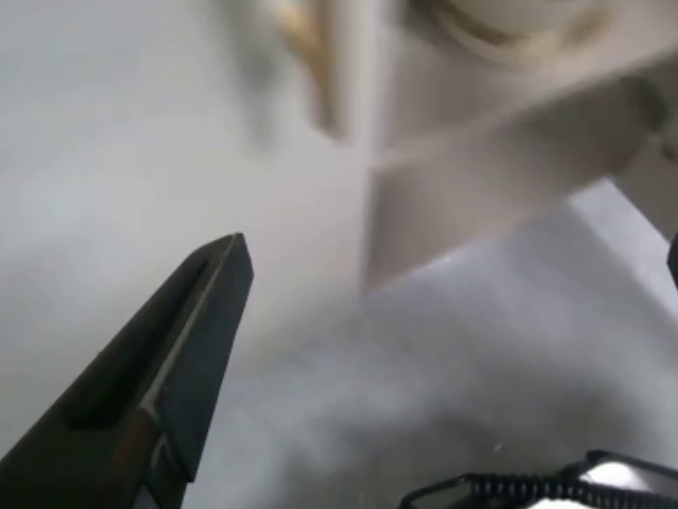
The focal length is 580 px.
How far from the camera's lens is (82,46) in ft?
0.580

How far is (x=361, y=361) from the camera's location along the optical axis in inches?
29.31

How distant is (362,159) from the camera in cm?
32.6

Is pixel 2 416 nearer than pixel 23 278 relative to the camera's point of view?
No

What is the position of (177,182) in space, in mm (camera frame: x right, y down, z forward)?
(-68, -30, 260)

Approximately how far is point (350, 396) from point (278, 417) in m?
0.092

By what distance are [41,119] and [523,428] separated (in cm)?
67.3

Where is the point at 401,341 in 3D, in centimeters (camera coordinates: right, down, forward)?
(8.4, 11.5, 75.1)

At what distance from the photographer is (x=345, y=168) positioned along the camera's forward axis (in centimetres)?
32.4

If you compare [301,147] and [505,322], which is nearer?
[301,147]

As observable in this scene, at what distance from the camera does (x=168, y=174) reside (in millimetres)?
252

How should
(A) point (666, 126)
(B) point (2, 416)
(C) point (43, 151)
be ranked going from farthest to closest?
(A) point (666, 126) > (B) point (2, 416) > (C) point (43, 151)

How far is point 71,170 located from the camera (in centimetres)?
22.4

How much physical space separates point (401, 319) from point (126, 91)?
0.596 metres

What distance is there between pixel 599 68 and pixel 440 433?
473 millimetres

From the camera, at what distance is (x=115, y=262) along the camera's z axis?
301 mm

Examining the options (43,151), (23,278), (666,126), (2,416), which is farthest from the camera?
(666,126)

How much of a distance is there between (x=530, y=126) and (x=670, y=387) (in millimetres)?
403

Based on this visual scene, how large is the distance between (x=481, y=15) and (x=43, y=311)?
1.057 ft

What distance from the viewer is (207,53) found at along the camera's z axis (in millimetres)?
199

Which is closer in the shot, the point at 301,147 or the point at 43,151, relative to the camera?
the point at 43,151

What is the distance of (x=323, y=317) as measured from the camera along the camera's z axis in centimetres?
61.8

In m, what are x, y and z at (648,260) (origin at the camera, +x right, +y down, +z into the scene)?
(0.445, 0.008, 0.776)
